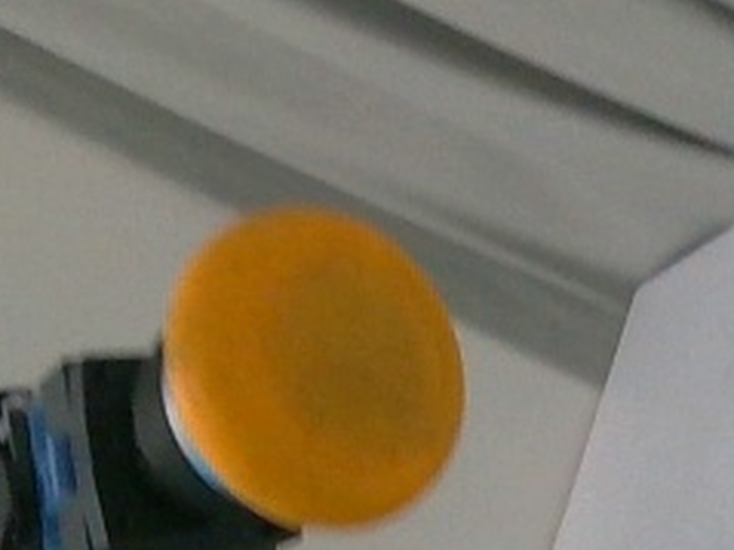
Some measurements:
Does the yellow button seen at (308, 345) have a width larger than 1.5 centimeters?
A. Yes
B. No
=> A
